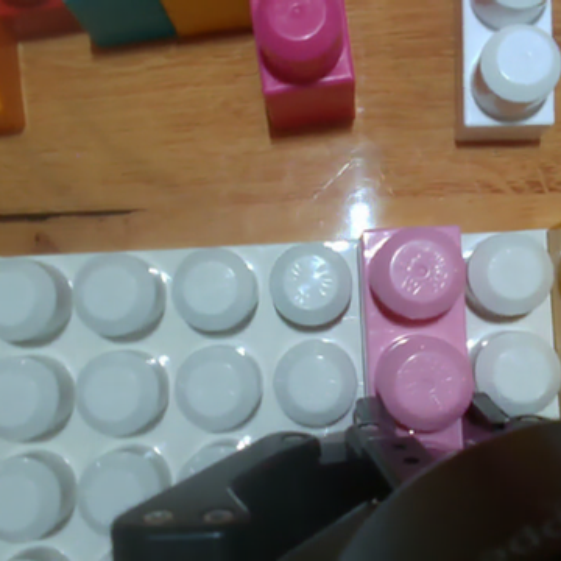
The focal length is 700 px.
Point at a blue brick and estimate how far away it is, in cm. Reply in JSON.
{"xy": [105, 24], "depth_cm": 25.5}
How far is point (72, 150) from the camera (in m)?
0.27
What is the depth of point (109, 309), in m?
0.21
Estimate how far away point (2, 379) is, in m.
0.22
